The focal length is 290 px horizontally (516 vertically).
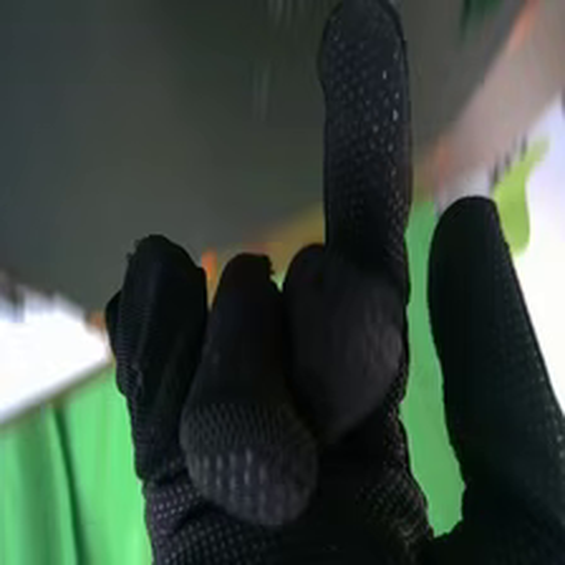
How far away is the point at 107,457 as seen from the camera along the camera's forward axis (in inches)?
45.21

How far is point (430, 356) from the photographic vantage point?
128.9 centimetres

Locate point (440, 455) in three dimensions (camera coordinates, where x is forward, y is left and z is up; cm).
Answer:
(122.9, -67.3, -42.7)

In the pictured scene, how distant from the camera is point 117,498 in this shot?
1.123m

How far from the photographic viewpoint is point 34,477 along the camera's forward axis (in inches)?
43.58

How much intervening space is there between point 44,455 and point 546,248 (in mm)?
3163

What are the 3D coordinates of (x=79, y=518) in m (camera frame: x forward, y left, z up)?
(1.115, 0.813, -0.529)

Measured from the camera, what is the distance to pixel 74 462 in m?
1.150

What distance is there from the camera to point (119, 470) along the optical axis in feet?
3.733

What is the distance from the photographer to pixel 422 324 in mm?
1310

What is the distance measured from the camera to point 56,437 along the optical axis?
1150 millimetres

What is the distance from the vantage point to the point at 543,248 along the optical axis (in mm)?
2152

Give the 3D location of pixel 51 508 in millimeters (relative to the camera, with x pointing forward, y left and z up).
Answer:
(1107, 915, -502)

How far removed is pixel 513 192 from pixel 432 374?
153.9 centimetres
